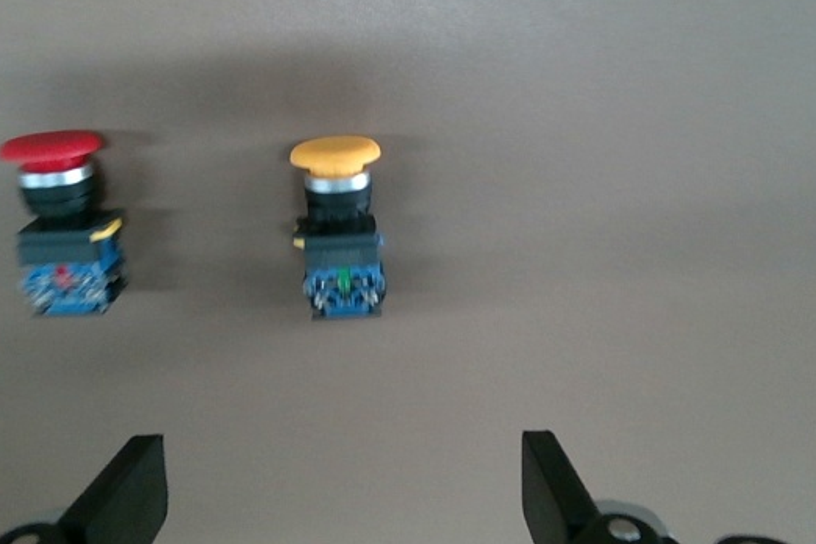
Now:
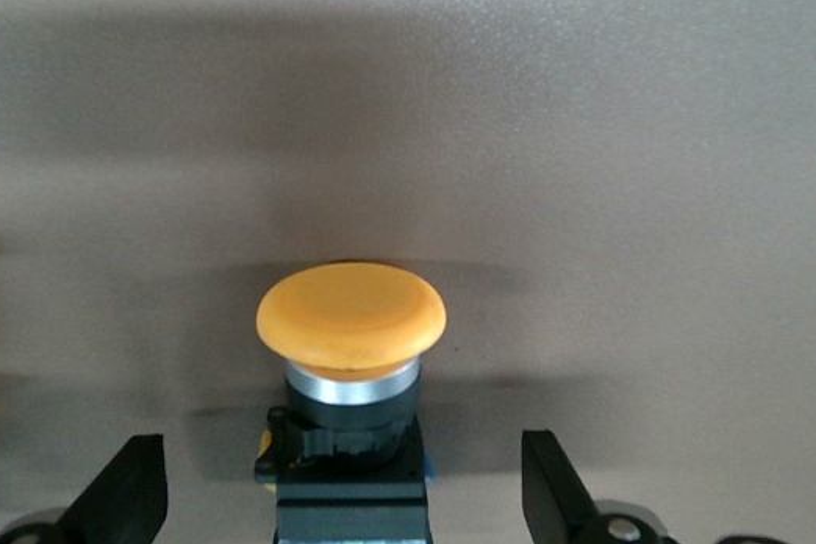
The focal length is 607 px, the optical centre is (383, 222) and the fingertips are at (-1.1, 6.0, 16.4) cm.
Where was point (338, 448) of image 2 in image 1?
[332, 216]
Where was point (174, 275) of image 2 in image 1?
[242, 148]
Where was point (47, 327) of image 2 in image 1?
[180, 182]
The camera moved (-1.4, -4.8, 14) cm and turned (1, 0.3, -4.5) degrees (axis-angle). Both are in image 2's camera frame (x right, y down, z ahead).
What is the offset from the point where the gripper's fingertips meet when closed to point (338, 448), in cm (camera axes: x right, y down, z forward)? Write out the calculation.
Match in image 1: (332, 216)
Lens distortion: small
Without the rotation = (332, 216) rotated by (-1, -0.3, 4.5) degrees = (329, 222)
Disparity in y = 222 − 448 = -226 px
Pixels from centre = 222 − 222 = 0 px
Depth = (focal length × move down − pixels from centre × move ahead) ÷ disparity = (607 × (-4.8) − 0 × 14) ÷ (-226) = (-2913.6 − 0) ÷ (-226) = -2913.6 ÷ (-226) = 12.9 cm
Right of the camera = (x − centre x) × depth ÷ focal length = (338 − 383) × 12.9 ÷ 607 = -1.0 cm
Down from the camera = (y − centre y) × depth ÷ focal length = (448 − 222) × 12.9 ÷ 607 = 4.8 cm
From the fingertips = (right, down, depth) − fingertips = (-1.0, 4.8, 12.9) − (-1.1, 6.0, 16.4) = (0.1, -1.2, -3.5) cm
Is that point where the fingertips would close? maybe
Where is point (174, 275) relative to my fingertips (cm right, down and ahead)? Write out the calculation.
Match in image 1: (242, 148)
Lens distortion: small
Without the rotation = (242, 148) rotated by (-1, -0.3, 4.5) degrees = (245, 148)
Disparity in y = 148 − 275 = -127 px
Pixels from centre = 148 − 222 = -74 px
Depth = (focal length × move down − pixels from centre × move ahead) ÷ disparity = (607 × (-4.8) − (-74) × 14) ÷ (-127) = (-2913.6 − (-1036)) ÷ (-127) = -1877.6 ÷ (-127) = 14.8 cm
Right of the camera = (x − centre x) × depth ÷ focal length = (174 − 383) × 14.8 ÷ 607 = -5.1 cm
Down from the camera = (y − centre y) × depth ÷ focal length = (275 − 222) × 14.8 ÷ 607 = 1.3 cm
From the fingertips = (right, down, depth) − fingertips = (-5.1, 1.3, 14.8) − (-1.1, 6.0, 16.4) = (-4.0, -4.7, -1.6) cm
Is that point where the fingertips would close? no
